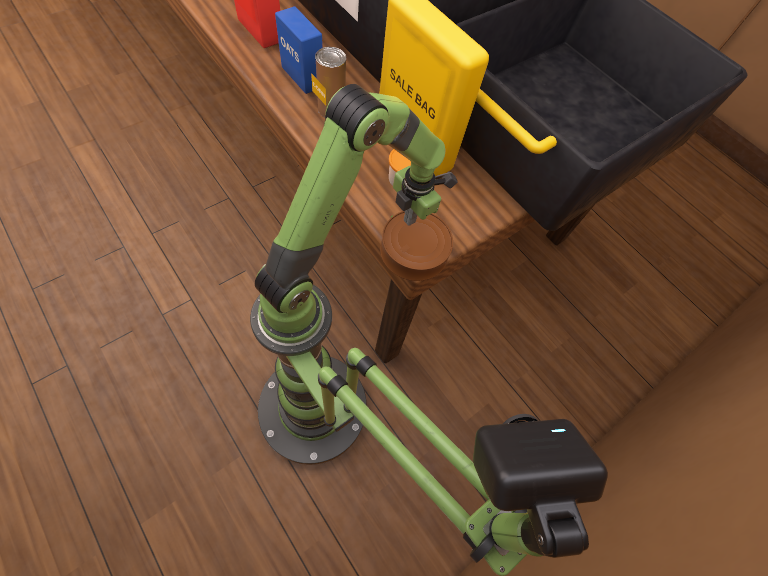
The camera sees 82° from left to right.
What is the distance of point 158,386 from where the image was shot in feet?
5.719

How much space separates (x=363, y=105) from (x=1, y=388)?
1.921 metres

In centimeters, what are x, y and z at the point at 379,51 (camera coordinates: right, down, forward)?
(-1.4, -73.0, 136.1)

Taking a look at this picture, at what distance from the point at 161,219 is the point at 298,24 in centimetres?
123.2

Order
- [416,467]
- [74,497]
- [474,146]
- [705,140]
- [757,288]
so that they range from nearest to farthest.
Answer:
[416,467] < [474,146] < [74,497] < [757,288] < [705,140]

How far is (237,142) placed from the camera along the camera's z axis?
2.347m

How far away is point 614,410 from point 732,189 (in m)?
1.630

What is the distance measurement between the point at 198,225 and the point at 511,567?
6.635 ft

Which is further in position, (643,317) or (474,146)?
(643,317)

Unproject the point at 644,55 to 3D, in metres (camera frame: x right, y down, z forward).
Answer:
(0.839, -0.749, 1.419)

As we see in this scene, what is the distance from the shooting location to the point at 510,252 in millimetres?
2190

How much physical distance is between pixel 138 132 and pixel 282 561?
84.57 inches

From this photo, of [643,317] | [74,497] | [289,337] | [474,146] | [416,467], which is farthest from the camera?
[643,317]

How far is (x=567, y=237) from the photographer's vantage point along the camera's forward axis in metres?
2.265

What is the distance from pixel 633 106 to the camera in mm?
1490

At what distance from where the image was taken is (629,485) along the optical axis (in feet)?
3.932

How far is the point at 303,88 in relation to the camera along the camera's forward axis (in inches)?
54.49

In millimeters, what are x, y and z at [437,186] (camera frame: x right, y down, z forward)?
(155, -294, 1276)

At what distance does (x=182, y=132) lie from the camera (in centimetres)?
234.3

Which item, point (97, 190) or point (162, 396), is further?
point (97, 190)

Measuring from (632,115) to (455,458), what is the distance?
1448mm

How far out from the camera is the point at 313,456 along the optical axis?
1.625 meters

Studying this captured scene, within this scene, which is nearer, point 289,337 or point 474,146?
point 289,337
